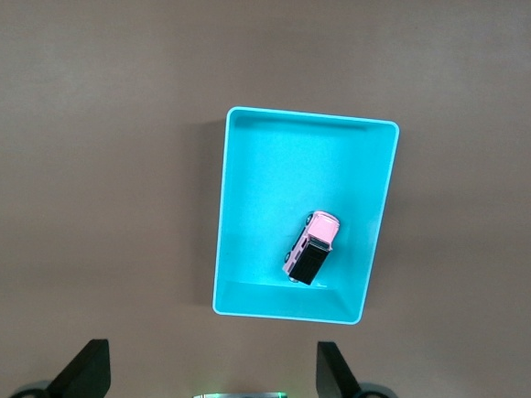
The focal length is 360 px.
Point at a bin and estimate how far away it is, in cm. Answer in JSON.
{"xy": [256, 200], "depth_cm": 61.7}
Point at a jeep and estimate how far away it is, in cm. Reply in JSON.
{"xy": [313, 246], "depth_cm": 58.5}
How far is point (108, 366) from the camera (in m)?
0.153
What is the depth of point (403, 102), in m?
0.573
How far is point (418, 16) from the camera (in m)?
0.538
